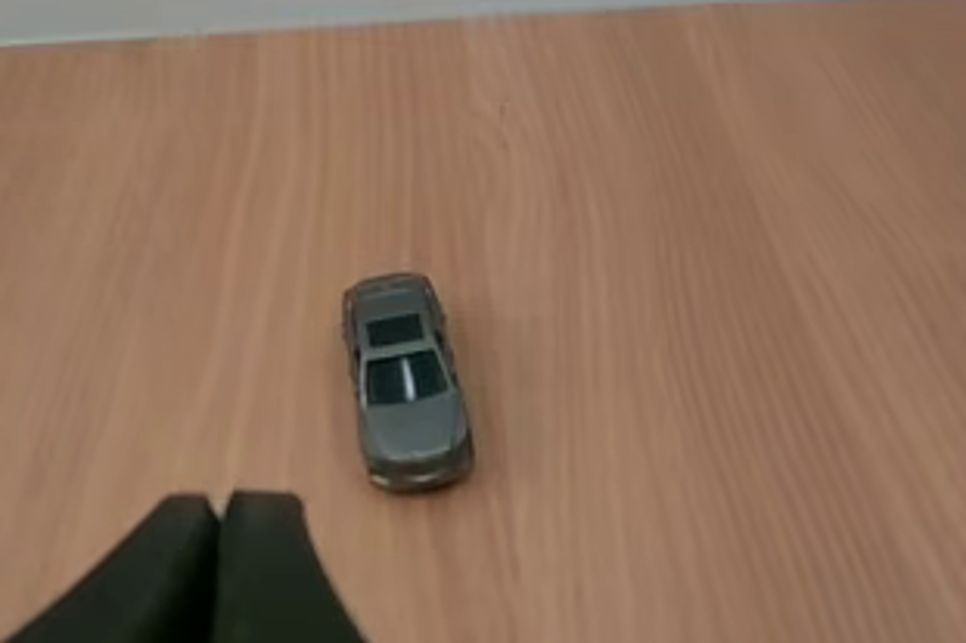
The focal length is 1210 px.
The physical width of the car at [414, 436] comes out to 2.4 cm.
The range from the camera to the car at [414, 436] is 28.0 cm.
